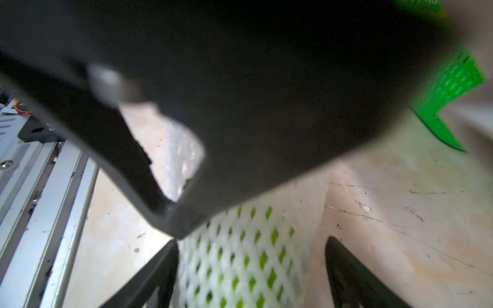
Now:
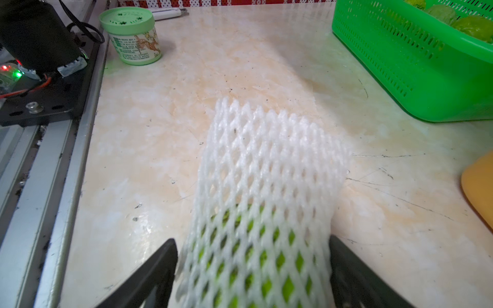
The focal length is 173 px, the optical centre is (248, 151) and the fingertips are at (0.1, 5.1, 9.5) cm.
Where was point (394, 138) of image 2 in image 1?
[425, 171]
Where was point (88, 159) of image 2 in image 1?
[97, 179]
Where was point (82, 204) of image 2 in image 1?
[87, 229]
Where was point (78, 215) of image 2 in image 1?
[82, 242]
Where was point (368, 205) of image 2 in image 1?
[392, 253]
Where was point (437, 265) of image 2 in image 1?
out of view
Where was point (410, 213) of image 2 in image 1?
[445, 268]
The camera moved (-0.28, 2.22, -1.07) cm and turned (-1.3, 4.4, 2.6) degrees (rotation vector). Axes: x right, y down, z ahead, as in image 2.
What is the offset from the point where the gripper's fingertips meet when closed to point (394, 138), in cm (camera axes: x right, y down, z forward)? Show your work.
In image 1: (425, 171)
Lens distortion: small, but non-square pixels can throw off triangulation
Depth ≈ 21.7 cm
Right of the camera ≈ 18.4 cm
Down from the camera ≈ -1.5 cm
From the fingertips = (right, down, depth) − fingertips = (18.4, -1.5, 21.7) − (0.1, 5.1, 9.5) = (18.3, -6.6, 12.2) cm
Would the fingertips close on that exact spot? no
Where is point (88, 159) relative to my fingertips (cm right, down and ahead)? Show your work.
In image 1: (97, 179)
Lens distortion: small
Without the rotation = (97, 179) rotated by (1.3, -4.4, -2.6) degrees = (74, 185)
Disparity in y = 185 − 159 = 26 px
Pixels from centre = 185 − 151 = 34 px
Depth = (focal length × move down − pixels from centre × move ahead) / disparity = (173 × 2.22 − 34 × (-1.07)) / 26 = (384.06 − (-36.38)) / 26 = 420.44 / 26 = 16.2 cm
Right of the camera = (x − centre x) × depth / focal length = (88 − 248) × 16.2 / 173 = -15.0 cm
Down from the camera = (y − centre y) × depth / focal length = (159 − 151) × 16.2 / 173 = 0.7 cm
From the fingertips = (right, down, depth) − fingertips = (-15.0, 0.7, 16.2) − (0.1, 5.1, 9.5) = (-15.1, -4.4, 6.7) cm
Would the fingertips close on that exact spot? no
